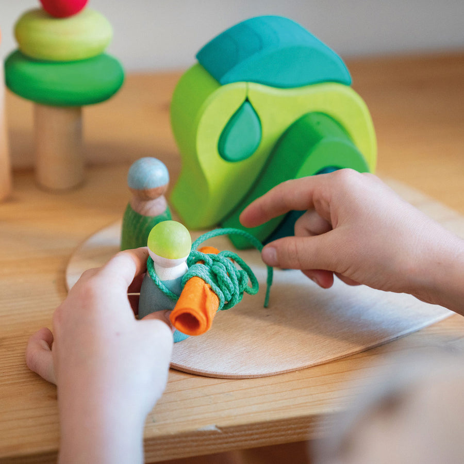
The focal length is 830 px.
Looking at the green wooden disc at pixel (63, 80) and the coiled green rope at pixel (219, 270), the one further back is the green wooden disc.
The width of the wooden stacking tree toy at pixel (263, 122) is 0.145 metres.
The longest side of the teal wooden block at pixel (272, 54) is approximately 0.092 metres.
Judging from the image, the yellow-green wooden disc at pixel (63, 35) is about 0.065 metres long.
